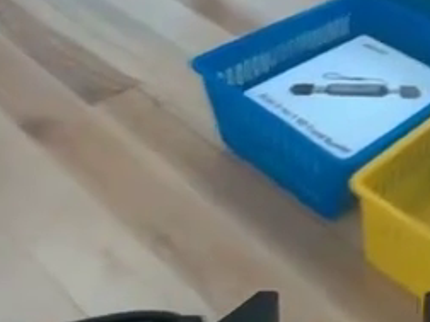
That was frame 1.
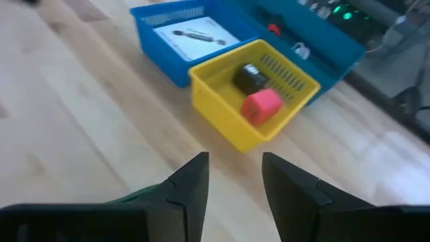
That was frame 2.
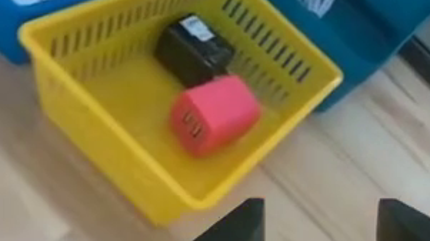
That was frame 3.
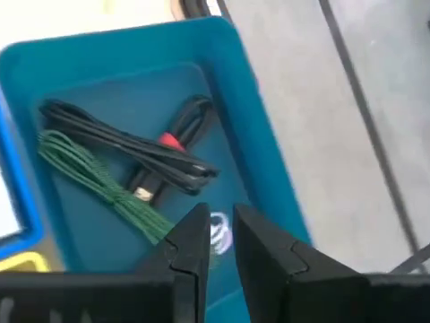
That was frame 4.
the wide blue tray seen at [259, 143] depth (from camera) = 0.275 metres
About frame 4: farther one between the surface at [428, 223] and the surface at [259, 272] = the surface at [428, 223]
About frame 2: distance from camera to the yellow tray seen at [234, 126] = 0.237 metres
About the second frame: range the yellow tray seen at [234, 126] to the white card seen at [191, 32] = 0.169 metres
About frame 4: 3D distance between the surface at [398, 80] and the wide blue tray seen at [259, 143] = 2.119 metres
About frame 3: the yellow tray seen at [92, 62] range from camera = 0.271 metres
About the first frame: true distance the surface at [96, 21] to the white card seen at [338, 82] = 0.218 metres
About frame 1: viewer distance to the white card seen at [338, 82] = 0.335 metres
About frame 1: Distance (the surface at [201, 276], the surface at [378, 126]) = 0.127 metres
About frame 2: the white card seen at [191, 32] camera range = 0.320 metres
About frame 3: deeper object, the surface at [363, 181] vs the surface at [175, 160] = the surface at [363, 181]
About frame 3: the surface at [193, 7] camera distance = 0.321 metres
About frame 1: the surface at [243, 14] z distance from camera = 0.477 metres
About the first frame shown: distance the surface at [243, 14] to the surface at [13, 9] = 0.181 metres
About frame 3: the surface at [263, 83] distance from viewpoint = 0.323 metres
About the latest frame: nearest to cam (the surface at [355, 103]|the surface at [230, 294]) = the surface at [230, 294]
